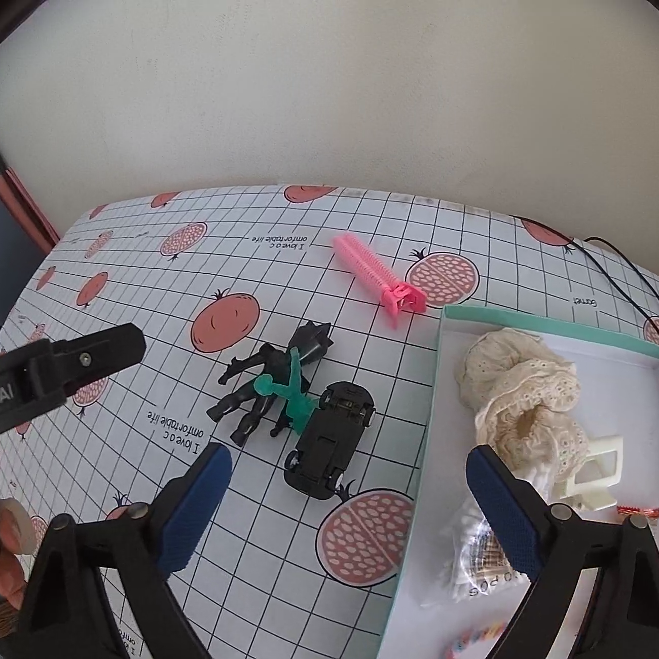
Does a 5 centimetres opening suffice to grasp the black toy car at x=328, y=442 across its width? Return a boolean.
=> true
